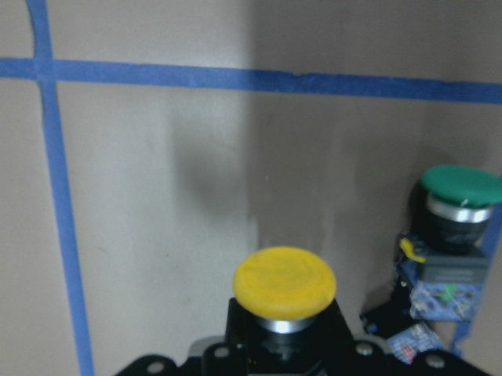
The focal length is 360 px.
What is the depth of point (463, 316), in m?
0.195
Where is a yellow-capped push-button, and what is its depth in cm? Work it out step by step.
Position in the image: (281, 282)
Opposite edges: (233, 283), (336, 283)
Span in the image = 336 - 233 = 103 px
Real span ~ 3.8 cm
Distance = focal length * real span / span in the image = 360 * 3.8 / 103 = 13.3 cm
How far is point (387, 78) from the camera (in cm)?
17.8
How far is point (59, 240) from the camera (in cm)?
20.6
